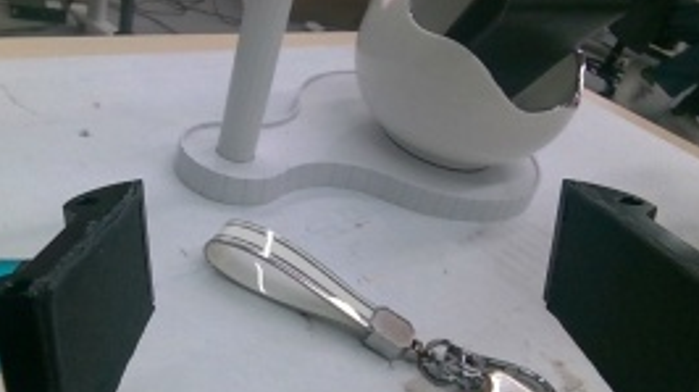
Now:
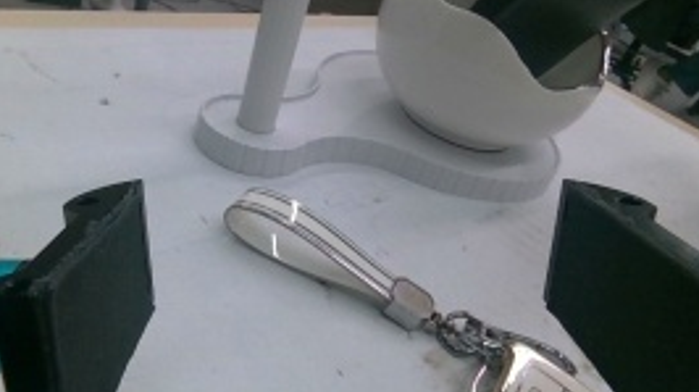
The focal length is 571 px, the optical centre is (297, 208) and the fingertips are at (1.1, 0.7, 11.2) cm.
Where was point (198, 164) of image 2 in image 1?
[178, 195]
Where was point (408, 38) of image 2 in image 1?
[386, 61]
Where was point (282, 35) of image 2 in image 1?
[259, 65]
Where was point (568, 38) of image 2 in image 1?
[543, 59]
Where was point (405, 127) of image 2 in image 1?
[386, 149]
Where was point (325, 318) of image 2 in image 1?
[306, 351]
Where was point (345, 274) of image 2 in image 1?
[324, 305]
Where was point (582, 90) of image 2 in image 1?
[557, 111]
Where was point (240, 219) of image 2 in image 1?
[219, 253]
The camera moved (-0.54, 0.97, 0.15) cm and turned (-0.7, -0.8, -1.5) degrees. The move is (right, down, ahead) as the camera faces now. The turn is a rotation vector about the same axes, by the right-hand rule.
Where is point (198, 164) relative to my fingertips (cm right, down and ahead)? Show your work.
Same point in image 1: (178, 195)
Lens distortion: small
With the camera's turn undone = (178, 195) rotated by (0.7, 0.8, 1.5) degrees = (187, 185)
Shift in y = 185 − 164 = 21 px
Pixels from centre = 185 − 208 = -23 px
Depth = (focal length × move down − pixels from centre × move ahead) / shift = (571 × 0.97 − (-23) × 0.15) / 21 = (553.87 − (-3.45)) / 21 = 557.32 / 21 = 26.5 cm
Right of the camera = (x − centre x) × depth / focal length = (198 − 297) × 26.5 / 571 = -4.6 cm
Down from the camera = (y − centre y) × depth / focal length = (164 − 208) × 26.5 / 571 = -2.0 cm
Offset = (right, down, depth) − fingertips = (-4.6, -2.0, 26.5) − (1.1, 0.7, 11.2) = (-5.7, -2.7, 15.3) cm
Between the fingers? no
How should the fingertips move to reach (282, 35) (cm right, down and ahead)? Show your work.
Same point in image 1: (259, 65)
Lens distortion: small
With the camera's turn undone = (259, 65) rotated by (0.7, 0.8, 1.5) degrees = (271, 57)
Shift in y = 57 − 35 = 22 px
Pixels from centre = 57 − 208 = -151 px
Depth = (focal length × move down − pixels from centre × move ahead) / shift = (571 × 0.97 − (-151) × 0.15) / 22 = (553.87 − (-22.65)) / 22 = 576.52 / 22 = 26.2 cm
Right of the camera = (x − centre x) × depth / focal length = (282 − 297) × 26.2 / 571 = -0.7 cm
Down from the camera = (y − centre y) × depth / focal length = (35 − 208) × 26.2 / 571 = -7.9 cm
Offset = (right, down, depth) − fingertips = (-0.7, -7.9, 26.2) − (1.1, 0.7, 11.2) = (-1.8, -8.6, 15.0) cm
Between the fingers? no
